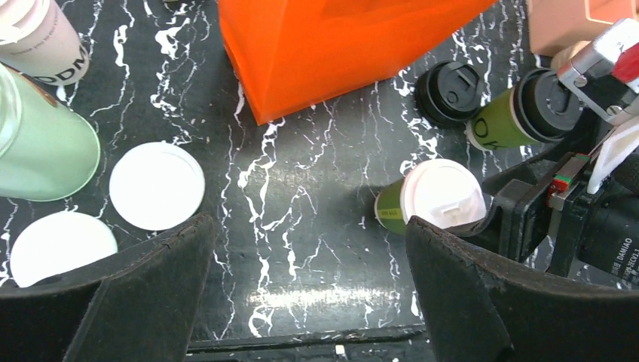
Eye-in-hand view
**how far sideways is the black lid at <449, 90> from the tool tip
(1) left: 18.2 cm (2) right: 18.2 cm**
2

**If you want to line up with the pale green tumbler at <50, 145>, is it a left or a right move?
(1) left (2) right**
1

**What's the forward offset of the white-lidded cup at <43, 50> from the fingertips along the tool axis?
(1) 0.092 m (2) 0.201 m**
2

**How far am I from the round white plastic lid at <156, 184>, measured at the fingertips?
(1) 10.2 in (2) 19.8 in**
1

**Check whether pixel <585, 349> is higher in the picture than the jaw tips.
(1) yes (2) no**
2

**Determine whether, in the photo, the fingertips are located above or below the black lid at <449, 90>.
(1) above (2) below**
2

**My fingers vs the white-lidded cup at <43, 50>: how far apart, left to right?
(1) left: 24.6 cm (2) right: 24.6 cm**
1

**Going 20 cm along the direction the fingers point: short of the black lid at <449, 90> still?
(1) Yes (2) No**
1

